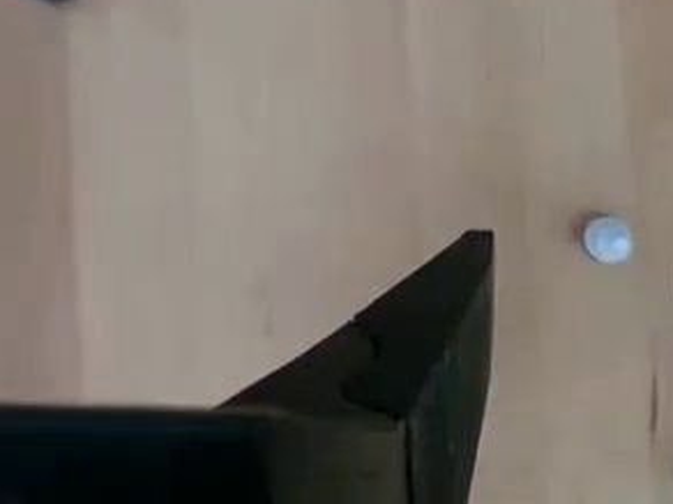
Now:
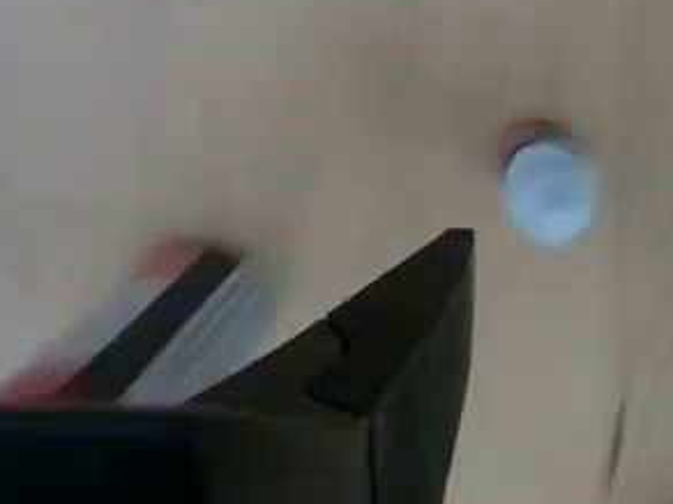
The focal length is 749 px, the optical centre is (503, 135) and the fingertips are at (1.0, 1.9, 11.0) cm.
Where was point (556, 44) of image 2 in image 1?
[596, 166]
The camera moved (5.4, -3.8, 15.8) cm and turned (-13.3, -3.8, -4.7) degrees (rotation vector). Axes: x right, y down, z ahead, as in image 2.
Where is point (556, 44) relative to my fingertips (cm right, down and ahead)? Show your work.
Same point in image 1: (596, 166)
Lens distortion: small
With the camera's turn undone = (596, 166) rotated by (13.3, 3.8, 4.7) degrees = (653, 0)
Shift in x = 653 - 556 = 97 px
Pixels from centre = 653 - 503 = 150 px
Depth = (focal length * move right - pixels from centre * move ahead) / shift = (749 * 5.4 - 150 * 15.8) / 97 = (4044.6 - 2370) / 97 = 1674.6 / 97 = 17.3 cm
Right of the camera = (x - centre x) * depth / focal length = (556 - 503) * 17.3 / 749 = 1.2 cm
Down from the camera = (y - centre y) * depth / focal length = (44 - 135) * 17.3 / 749 = -2.1 cm
Offset = (right, down, depth) - fingertips = (1.2, -2.1, 17.3) - (1.0, 1.9, 11.0) = (0.2, -4.0, 6.3) cm
Between the fingers? no
